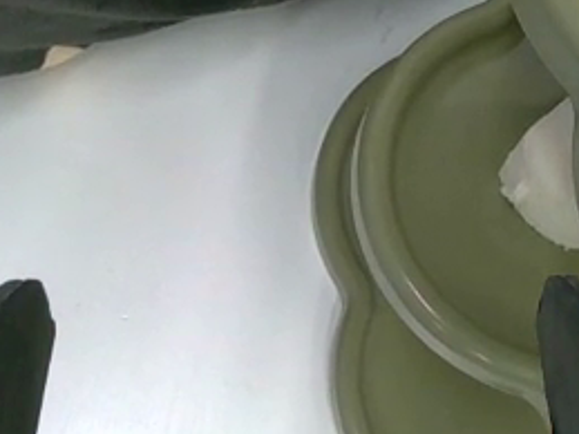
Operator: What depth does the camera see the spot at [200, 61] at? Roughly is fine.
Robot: ~0.49m
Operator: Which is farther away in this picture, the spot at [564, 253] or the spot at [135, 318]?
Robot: The spot at [135, 318]
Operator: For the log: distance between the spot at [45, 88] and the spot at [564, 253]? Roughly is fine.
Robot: ~0.28m
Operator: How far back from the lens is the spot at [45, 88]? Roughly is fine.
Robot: ~0.48m
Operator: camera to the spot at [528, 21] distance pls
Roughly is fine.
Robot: ~0.22m
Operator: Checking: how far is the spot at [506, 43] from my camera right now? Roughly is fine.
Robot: ~0.34m
